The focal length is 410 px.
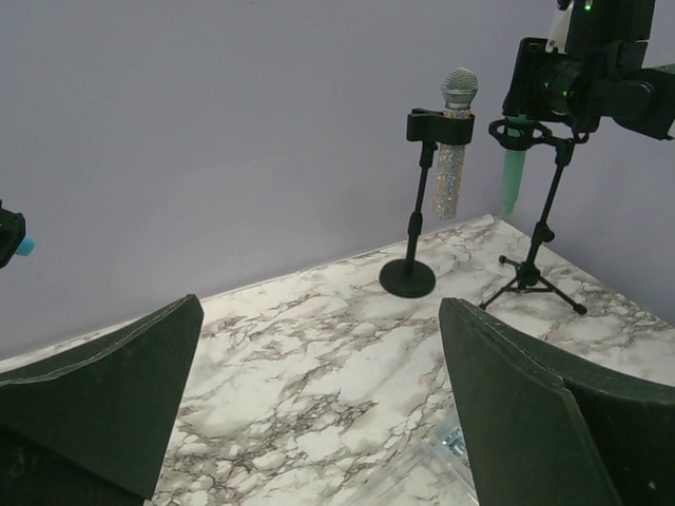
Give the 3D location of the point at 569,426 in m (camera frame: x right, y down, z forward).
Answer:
(0.038, 0.028, 0.068)

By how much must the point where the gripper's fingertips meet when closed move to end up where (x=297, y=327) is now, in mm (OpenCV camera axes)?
(-66, 100, 559)

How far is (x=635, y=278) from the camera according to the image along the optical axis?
2.639 ft

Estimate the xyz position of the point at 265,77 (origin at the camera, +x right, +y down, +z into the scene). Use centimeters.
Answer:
(-11.3, -27.2, 61.9)

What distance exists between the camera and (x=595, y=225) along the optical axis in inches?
33.50

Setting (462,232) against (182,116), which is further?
(462,232)

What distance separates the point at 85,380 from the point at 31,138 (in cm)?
58.3

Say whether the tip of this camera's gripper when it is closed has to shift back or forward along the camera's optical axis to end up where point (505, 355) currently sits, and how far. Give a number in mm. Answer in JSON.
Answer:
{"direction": "back", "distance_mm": 56}

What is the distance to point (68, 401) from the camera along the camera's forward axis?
76 mm

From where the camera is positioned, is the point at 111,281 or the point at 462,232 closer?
the point at 111,281

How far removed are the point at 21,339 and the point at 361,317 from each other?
548mm

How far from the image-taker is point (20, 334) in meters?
0.641

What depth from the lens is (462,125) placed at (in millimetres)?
607

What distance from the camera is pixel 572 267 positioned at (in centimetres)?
86.6

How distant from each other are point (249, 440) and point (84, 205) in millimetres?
405

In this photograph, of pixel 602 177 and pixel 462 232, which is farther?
pixel 462 232

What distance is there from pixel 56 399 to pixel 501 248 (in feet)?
3.093

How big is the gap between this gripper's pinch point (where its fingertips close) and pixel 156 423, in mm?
63

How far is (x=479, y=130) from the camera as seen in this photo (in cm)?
88.6

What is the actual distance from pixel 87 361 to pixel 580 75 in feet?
1.600

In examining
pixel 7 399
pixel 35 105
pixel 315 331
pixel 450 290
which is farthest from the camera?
pixel 450 290

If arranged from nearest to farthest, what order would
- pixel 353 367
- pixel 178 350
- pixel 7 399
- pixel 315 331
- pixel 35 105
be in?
pixel 7 399 < pixel 178 350 < pixel 35 105 < pixel 353 367 < pixel 315 331

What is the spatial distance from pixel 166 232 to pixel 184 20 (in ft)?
1.022

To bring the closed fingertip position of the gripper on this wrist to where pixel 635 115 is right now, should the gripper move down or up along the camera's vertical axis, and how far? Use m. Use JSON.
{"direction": "up", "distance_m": 0.156}

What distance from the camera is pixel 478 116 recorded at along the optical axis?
2.834 feet

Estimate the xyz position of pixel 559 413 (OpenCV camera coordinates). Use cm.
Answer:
(3.8, 2.7, 7.1)

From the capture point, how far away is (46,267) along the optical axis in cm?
60.9
